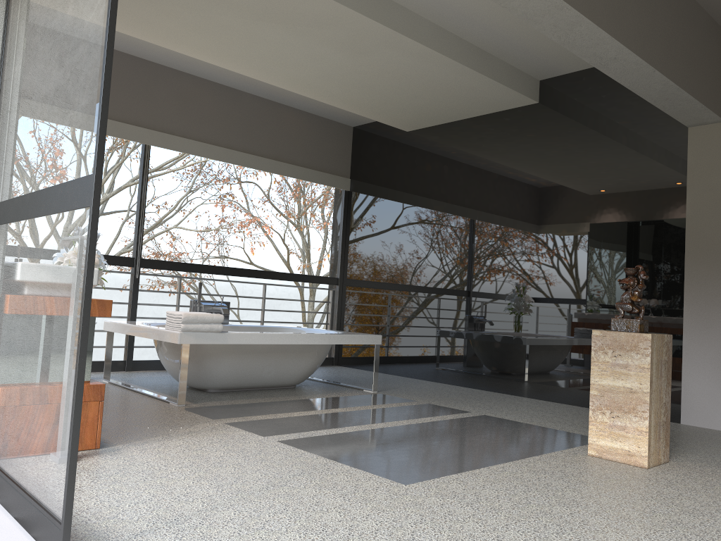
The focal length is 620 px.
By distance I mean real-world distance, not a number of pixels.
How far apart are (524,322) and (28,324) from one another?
4449mm

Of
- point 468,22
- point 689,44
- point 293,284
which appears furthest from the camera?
point 293,284

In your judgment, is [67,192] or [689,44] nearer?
[67,192]

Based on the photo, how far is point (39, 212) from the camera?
6.97 ft

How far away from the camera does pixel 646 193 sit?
5.13 metres

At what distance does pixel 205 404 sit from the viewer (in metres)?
4.36

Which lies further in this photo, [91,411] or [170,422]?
[170,422]

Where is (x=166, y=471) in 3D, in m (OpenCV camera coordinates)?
(-0.83, 0.88, 2.66)

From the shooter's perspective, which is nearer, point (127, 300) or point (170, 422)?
point (170, 422)

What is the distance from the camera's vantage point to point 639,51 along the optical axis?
3.69 metres

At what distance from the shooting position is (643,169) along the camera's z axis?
17.0 ft

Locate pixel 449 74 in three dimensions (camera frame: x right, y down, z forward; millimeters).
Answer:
(767, -1635, 5377)

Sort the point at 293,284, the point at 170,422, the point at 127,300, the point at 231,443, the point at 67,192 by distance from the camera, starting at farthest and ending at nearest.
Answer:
the point at 293,284, the point at 127,300, the point at 170,422, the point at 231,443, the point at 67,192

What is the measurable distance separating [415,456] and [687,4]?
3506 millimetres

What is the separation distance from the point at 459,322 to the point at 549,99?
2342 millimetres

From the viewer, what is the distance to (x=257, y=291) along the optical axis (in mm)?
8586

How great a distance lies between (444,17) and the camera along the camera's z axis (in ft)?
15.8

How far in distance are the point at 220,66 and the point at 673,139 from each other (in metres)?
3.86

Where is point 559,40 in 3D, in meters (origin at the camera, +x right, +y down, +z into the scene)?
(1.12, -1.26, 3.53)

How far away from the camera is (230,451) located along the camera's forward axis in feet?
10.1

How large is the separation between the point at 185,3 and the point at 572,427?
13.1ft

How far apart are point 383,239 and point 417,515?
518 centimetres

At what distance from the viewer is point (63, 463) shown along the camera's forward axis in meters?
2.42
